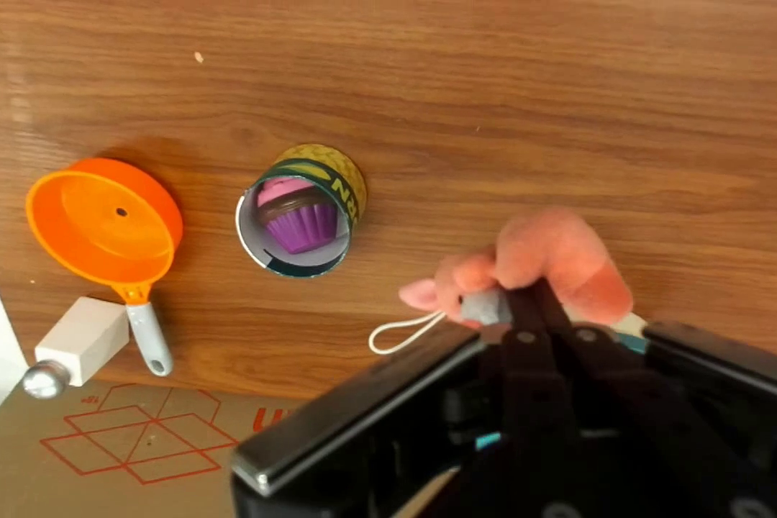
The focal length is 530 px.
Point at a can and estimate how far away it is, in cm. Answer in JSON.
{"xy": [314, 162], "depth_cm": 29.8}
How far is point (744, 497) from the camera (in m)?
0.069
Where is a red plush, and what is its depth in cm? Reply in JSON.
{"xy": [547, 245], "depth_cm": 16.6}
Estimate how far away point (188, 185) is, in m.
0.345
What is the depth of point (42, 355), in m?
0.349
